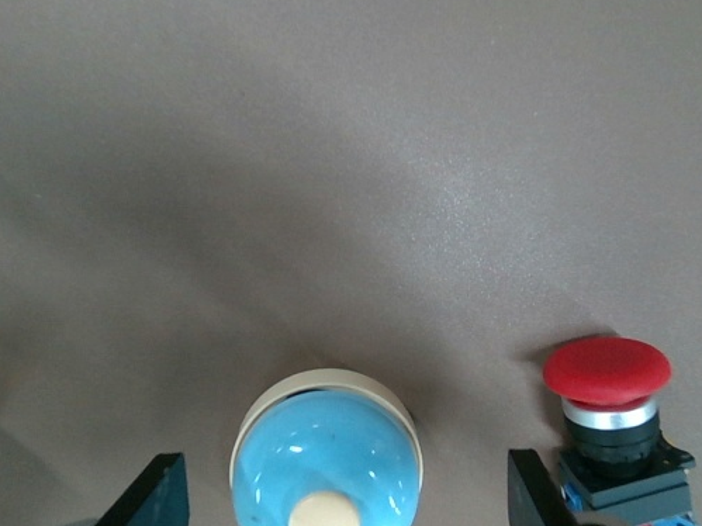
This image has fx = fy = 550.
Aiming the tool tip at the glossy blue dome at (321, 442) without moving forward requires 0.7 cm left and 0.9 cm up.
